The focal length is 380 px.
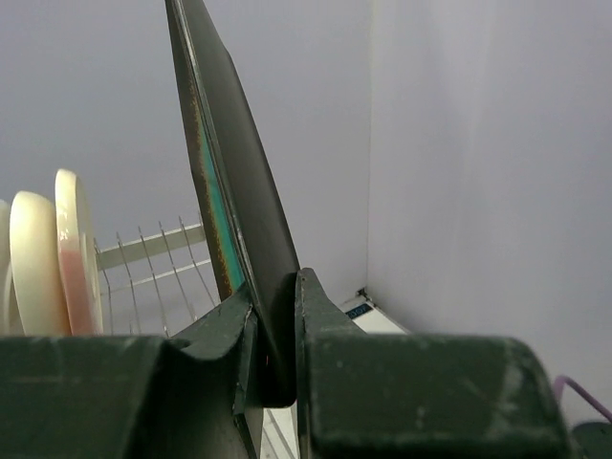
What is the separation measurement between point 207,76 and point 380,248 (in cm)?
81.5

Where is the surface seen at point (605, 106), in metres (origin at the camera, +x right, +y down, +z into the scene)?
(0.371, -0.153, 0.449)

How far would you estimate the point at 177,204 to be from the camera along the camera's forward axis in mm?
662

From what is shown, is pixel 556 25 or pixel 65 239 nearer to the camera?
pixel 65 239

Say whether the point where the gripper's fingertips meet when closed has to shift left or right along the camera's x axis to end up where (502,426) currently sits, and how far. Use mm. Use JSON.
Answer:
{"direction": "right", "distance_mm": 22}

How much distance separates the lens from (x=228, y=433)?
6.3 cm

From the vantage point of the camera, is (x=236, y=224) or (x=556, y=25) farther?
(x=556, y=25)

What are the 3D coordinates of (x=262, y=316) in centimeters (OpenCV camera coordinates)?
(-0.9, 2.2, 9.8)

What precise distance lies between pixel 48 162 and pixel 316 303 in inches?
23.68

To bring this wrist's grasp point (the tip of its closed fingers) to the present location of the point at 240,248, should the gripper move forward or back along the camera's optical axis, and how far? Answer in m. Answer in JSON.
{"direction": "back", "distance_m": 0.038}

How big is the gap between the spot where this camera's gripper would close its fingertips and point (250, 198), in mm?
37

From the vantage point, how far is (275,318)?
4.28 inches

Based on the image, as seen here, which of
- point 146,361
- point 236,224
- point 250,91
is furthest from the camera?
point 250,91

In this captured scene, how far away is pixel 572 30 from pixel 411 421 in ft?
1.95

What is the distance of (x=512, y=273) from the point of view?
622mm

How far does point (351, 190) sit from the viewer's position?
846 mm

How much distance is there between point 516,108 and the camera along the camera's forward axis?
536 millimetres

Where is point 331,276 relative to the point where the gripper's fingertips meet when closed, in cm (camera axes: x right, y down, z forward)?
(8.5, 9.0, 76.6)

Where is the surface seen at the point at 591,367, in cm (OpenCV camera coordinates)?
(44.1, 20.3, 55.9)

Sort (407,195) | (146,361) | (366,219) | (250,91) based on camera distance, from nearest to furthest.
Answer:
(146,361)
(250,91)
(407,195)
(366,219)

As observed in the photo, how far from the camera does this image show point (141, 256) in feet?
1.79

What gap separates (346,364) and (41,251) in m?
0.36

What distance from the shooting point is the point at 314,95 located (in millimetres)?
712

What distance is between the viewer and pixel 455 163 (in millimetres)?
652

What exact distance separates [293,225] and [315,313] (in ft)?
2.32

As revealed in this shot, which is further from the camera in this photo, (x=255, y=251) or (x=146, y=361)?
(x=255, y=251)

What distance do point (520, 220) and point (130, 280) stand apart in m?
0.65
